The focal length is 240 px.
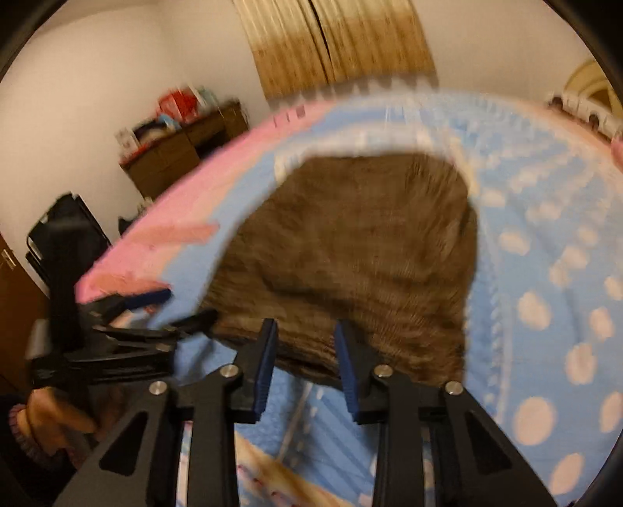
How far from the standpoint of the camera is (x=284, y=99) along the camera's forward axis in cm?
183.8

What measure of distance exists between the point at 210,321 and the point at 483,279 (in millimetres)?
207

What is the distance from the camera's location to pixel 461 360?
10.1cm

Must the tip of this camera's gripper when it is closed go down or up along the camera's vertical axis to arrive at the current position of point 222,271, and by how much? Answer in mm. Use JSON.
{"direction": "up", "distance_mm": 32}

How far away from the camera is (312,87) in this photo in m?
1.62

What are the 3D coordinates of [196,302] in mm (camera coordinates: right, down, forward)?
(-104, 34, 213)

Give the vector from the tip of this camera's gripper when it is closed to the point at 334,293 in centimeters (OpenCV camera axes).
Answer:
(1.7, -2.0, 1.6)

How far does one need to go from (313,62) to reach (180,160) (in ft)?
4.41

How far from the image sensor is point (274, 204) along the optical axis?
0.730 ft

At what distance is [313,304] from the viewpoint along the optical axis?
0.15m

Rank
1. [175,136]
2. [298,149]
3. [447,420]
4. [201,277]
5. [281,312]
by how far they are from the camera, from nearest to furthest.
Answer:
[447,420]
[281,312]
[201,277]
[298,149]
[175,136]

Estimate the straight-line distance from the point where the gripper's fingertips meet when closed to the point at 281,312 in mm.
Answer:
36

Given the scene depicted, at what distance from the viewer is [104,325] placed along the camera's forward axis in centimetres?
15.0

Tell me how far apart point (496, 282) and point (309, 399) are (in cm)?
14.8

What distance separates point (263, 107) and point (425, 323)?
247.9cm

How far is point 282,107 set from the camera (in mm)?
1902

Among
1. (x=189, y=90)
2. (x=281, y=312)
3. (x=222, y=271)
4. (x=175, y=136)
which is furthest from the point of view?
(x=189, y=90)

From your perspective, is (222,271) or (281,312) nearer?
(281,312)

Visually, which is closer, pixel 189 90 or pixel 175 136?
pixel 175 136

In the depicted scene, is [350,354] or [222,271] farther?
[222,271]

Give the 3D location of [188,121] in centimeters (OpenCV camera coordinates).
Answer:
(-98.5, -124.0, 157.6)

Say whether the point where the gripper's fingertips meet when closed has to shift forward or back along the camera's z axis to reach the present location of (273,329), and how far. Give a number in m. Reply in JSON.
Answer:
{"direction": "back", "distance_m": 0.024}

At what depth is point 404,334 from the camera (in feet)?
0.38

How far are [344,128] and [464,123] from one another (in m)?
0.29

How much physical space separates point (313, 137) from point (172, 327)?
0.52 m

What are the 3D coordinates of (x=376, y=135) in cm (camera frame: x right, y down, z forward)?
(14.1, -25.7, 40.1)

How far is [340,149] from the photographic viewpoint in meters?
0.38
